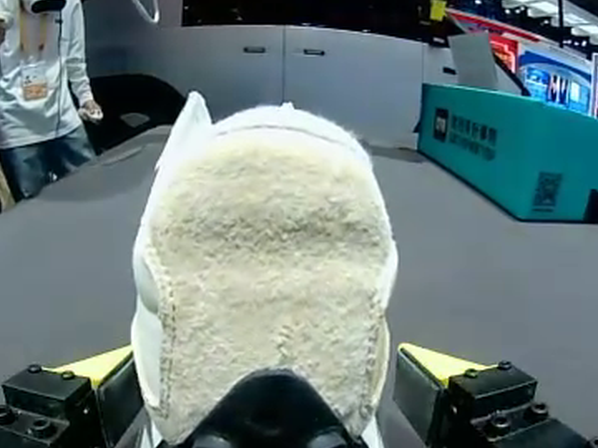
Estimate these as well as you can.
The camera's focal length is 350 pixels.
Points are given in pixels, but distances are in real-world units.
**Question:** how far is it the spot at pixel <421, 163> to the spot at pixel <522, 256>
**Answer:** 33.0 cm

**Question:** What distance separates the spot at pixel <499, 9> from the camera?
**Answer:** 435.7 cm

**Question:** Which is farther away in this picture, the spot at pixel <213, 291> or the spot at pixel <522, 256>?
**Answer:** the spot at pixel <522, 256>

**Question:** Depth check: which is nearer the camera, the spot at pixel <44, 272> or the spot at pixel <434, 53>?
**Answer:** the spot at pixel <44, 272>

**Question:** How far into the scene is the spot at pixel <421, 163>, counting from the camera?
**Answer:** 58.0 cm

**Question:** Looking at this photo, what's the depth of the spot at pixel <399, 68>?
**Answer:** 237.9 cm

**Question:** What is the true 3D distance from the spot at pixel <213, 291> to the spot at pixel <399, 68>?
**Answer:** 270.3 cm

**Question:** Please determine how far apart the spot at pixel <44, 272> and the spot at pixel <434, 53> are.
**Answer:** 280.5 cm

